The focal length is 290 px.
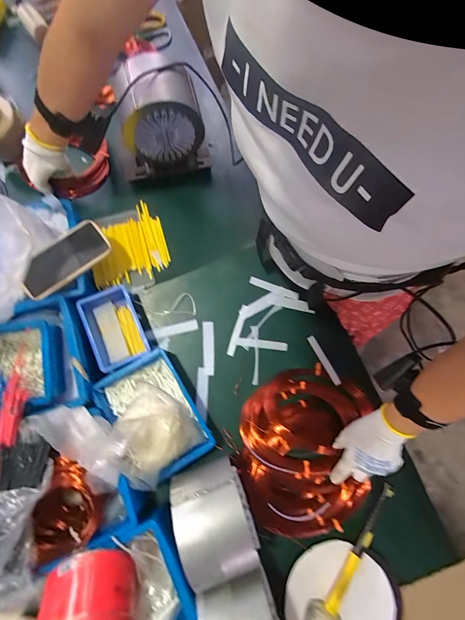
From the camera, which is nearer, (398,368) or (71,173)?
(398,368)

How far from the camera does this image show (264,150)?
0.866ft

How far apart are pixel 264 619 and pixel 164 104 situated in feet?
2.70

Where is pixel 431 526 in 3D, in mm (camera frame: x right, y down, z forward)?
(399, 434, 579)

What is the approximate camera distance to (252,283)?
2.067ft

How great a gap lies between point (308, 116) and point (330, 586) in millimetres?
728

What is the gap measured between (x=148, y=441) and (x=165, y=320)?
236 millimetres

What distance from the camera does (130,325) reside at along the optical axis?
1.942 feet

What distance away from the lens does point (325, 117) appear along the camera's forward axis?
20.3 centimetres

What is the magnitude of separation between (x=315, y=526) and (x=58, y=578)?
0.42 metres

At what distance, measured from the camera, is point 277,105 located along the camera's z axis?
21.9cm

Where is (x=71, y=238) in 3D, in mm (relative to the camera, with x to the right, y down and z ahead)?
(-304, -135, 544)

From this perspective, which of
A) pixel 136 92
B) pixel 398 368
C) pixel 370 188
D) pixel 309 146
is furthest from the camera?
pixel 136 92

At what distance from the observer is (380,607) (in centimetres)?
52.3

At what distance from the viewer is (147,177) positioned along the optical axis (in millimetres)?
672

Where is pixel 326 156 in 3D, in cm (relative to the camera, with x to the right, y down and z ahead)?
(7.0, -11.4, 21.4)

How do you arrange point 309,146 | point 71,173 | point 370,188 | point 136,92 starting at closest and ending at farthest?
point 370,188 → point 309,146 → point 136,92 → point 71,173

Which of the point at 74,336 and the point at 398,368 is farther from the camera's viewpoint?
the point at 74,336

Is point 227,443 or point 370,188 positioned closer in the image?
point 370,188

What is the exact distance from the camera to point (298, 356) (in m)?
0.61

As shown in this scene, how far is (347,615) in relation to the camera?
0.53m

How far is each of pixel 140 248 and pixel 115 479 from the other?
0.44 m

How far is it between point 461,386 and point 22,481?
2.040 ft
